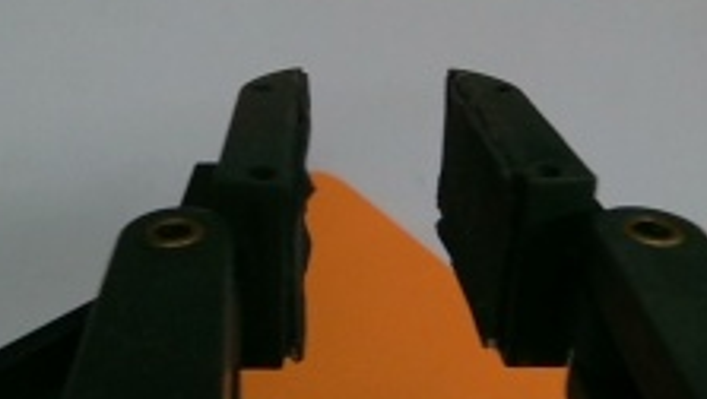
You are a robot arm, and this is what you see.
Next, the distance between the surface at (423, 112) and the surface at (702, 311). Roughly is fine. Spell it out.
One hundred ninety-six millimetres

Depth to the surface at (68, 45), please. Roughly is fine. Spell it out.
Two hundred twenty-one millimetres

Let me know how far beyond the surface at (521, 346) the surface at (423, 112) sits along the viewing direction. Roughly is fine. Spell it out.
One hundred sixty-eight millimetres

